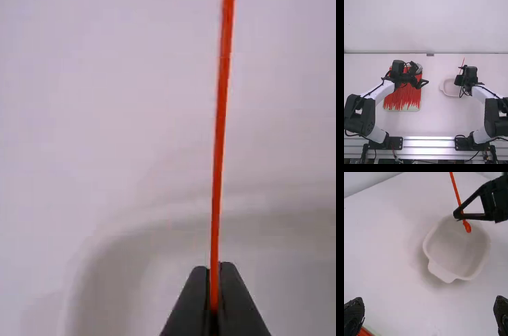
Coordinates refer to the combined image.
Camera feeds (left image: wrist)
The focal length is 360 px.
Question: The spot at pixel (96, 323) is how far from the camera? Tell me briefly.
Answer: I'd say 0.185 m.

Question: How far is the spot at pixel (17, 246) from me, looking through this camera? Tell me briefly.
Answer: The spot at pixel (17, 246) sits about 0.258 m away.

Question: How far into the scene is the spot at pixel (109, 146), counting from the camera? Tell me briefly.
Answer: Looks like 0.245 m.

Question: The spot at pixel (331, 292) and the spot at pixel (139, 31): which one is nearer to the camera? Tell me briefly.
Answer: The spot at pixel (331, 292) is the nearer one.

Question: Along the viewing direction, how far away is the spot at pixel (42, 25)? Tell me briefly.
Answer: Looks like 0.302 m.

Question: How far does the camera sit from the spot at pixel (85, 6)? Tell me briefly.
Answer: Maybe 0.286 m.

